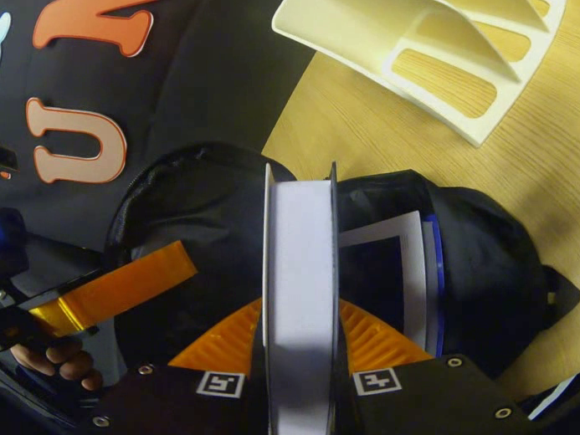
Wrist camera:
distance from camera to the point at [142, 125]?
Roughly 54.2 centimeters.
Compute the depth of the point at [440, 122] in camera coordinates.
I'd say 23.0 centimeters.
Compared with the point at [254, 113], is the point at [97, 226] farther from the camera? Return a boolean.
true
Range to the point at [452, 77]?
Close to 21.0 centimeters.
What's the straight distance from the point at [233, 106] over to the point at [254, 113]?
It's about 6.0 centimeters.
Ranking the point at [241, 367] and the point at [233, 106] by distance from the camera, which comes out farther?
The point at [233, 106] is farther.
